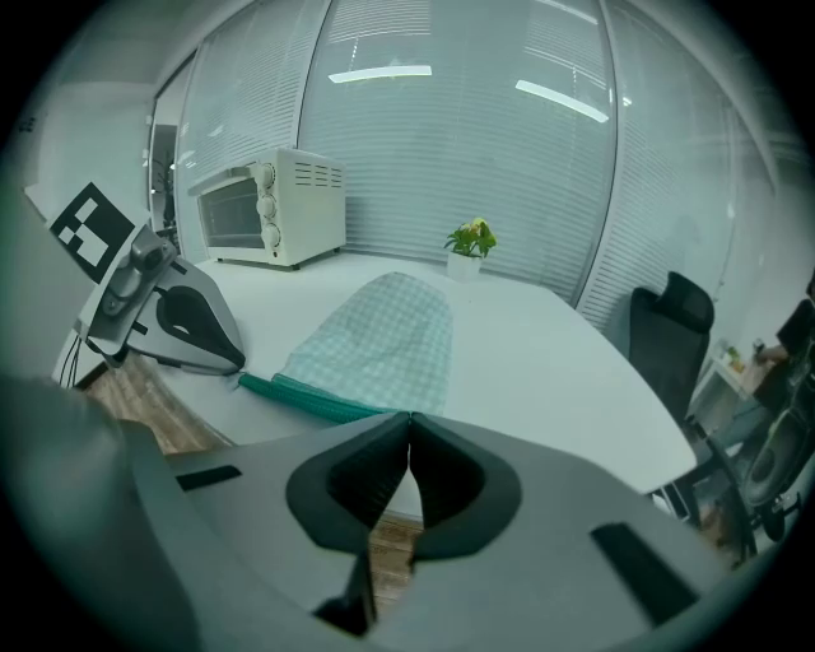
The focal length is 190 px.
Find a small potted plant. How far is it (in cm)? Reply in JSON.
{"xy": [469, 242], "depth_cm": 40.9}
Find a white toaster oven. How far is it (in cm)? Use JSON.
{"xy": [268, 205], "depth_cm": 29.6}
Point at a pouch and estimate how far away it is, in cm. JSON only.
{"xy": [382, 334], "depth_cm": 20.7}
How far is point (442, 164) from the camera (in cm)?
44.7
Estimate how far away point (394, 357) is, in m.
0.185
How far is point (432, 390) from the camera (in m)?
0.160
